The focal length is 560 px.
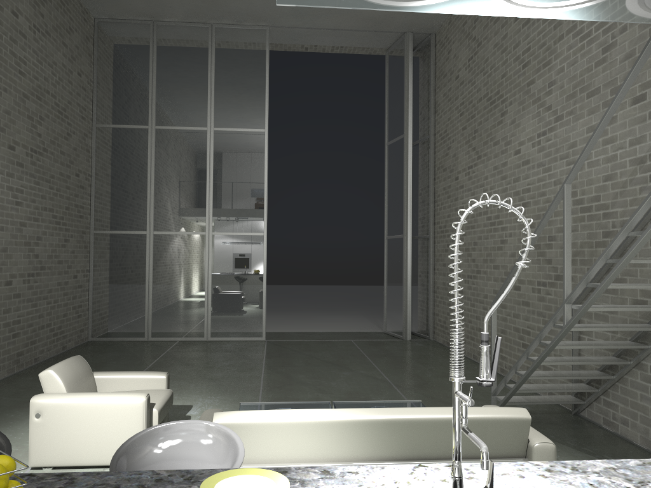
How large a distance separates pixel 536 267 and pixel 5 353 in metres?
6.69

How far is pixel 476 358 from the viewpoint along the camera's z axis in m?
8.64

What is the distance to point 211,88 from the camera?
35.0ft

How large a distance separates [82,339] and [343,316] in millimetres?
7012

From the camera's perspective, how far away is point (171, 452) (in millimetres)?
2109

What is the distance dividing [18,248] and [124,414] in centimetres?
445

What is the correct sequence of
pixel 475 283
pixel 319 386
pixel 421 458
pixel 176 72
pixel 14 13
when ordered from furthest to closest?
pixel 176 72
pixel 475 283
pixel 14 13
pixel 319 386
pixel 421 458

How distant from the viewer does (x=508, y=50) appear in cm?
759

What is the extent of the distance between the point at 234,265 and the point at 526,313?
5.60m

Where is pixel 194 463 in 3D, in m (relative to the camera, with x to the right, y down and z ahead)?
(-0.48, 0.80, 2.05)

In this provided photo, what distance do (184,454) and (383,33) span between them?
34.1ft

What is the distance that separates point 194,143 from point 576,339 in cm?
756

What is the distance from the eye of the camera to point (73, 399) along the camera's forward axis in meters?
4.11

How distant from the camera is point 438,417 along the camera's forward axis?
315cm

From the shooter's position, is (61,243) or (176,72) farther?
(176,72)

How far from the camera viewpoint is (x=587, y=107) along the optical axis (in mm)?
5640

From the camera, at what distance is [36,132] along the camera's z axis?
8039mm

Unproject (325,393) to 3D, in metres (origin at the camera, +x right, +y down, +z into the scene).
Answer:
(0.00, 1.73, 6.52)

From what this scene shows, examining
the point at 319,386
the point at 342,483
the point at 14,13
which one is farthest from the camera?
the point at 14,13

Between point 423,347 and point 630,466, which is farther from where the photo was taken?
point 423,347

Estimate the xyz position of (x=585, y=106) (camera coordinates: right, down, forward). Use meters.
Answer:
(2.62, -1.38, 5.66)

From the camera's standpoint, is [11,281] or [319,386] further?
[11,281]

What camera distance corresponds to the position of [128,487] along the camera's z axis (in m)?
1.43
